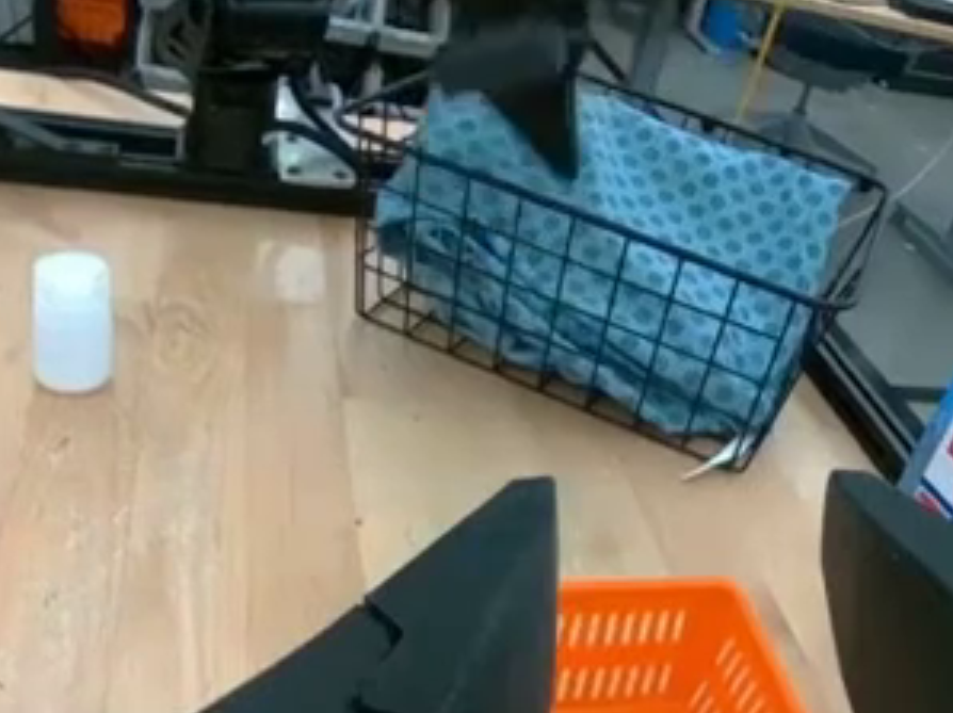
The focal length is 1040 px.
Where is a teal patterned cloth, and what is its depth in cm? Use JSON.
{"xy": [593, 305], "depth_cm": 54.6}
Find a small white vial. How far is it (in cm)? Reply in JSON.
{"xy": [75, 279], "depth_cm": 46.5}
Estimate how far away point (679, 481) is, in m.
0.540
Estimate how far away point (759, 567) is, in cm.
49.8
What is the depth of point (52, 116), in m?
0.682
